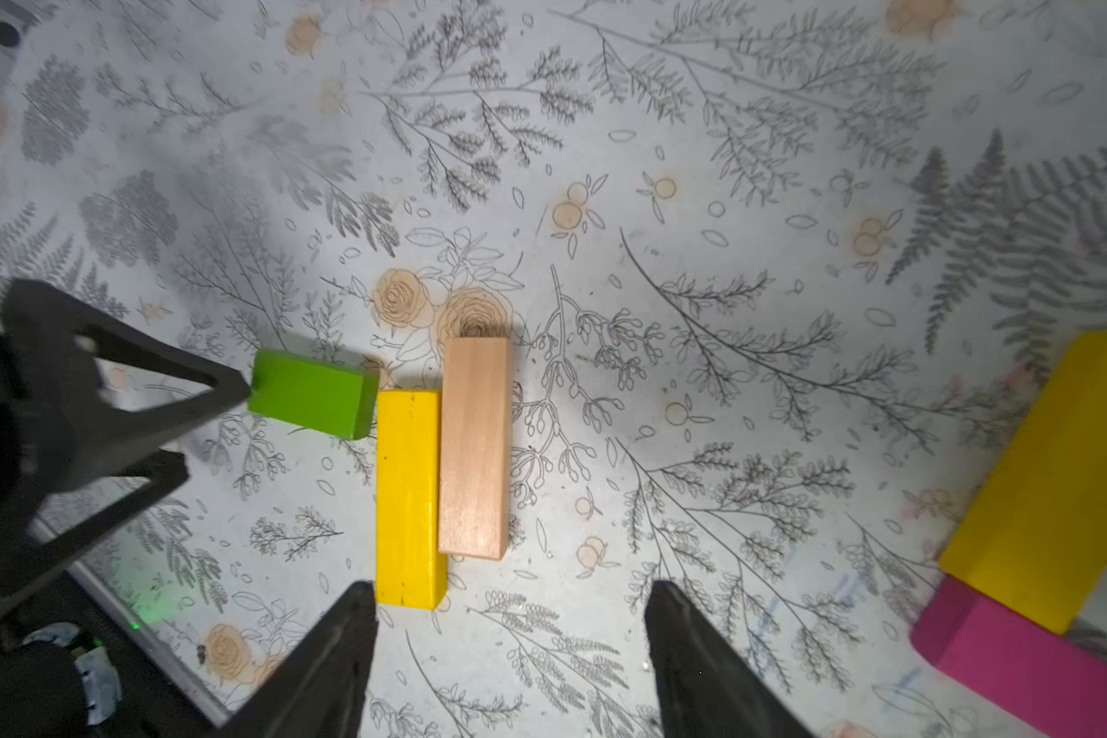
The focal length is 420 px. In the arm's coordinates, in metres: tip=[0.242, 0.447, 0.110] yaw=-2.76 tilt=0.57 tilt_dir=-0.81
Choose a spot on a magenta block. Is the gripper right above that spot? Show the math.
Magenta block: at (981, 643)
Where the gripper would land: (562, 502)
Error right in the image ≈ 0.142 m
Error up in the image ≈ -0.032 m
Image right, in the arm's axes = (cos(yaw), sin(yaw)) = (cos(-2.76), sin(-2.76)) = (-0.928, -0.372)
Image up, in the arm's axes = (-sin(yaw), cos(yaw)) = (0.372, -0.928)
Move = error right × image right + error up × image up = 0.142 × (-0.928, -0.372) + (-0.032) × (0.372, -0.928) = (-0.144, -0.023) m
Target = tip + move = (0.242, 0.447) + (-0.144, -0.023) = (0.098, 0.424) m
Length of the move = √((-0.144)² + (-0.023)²) = 0.146 m
Lined up (within 0.02 m)? 0.146 ≥ 0.02, so no
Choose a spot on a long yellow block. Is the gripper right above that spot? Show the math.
Long yellow block: at (412, 563)
Where the gripper would land: (562, 502)
Error right in the image ≈ -0.066 m
Error up in the image ≈ -0.026 m
Image right, in the arm's axes = (cos(yaw), sin(yaw)) = (cos(-2.76), sin(-2.76)) = (-0.928, -0.372)
Image up, in the arm's axes = (-sin(yaw), cos(yaw)) = (0.372, -0.928)
Move = error right × image right + error up × image up = -0.066 × (-0.928, -0.372) + (-0.026) × (0.372, -0.928) = (0.052, 0.049) m
Target = tip + move = (0.242, 0.447) + (0.052, 0.049) = (0.294, 0.496) m
Length of the move = √(0.052² + 0.049²) = 0.071 m
Lined up (within 0.02 m)? 0.071 ≥ 0.02, so no
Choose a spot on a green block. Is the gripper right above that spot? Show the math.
Green block: at (321, 396)
Where the gripper would land: (562, 502)
Error right in the image ≈ -0.113 m
Error up in the image ≈ 0.043 m
Image right, in the arm's axes = (cos(yaw), sin(yaw)) = (cos(-2.76), sin(-2.76)) = (-0.928, -0.372)
Image up, in the arm's axes = (-sin(yaw), cos(yaw)) = (0.372, -0.928)
Move = error right × image right + error up × image up = -0.113 × (-0.928, -0.372) + 0.043 × (0.372, -0.928) = (0.121, 0.002) m
Target = tip + move = (0.242, 0.447) + (0.121, 0.002) = (0.363, 0.449) m
Length of the move = √(0.121² + 0.002²) = 0.121 m
Lined up (within 0.02 m)? 0.121 ≥ 0.02, so no
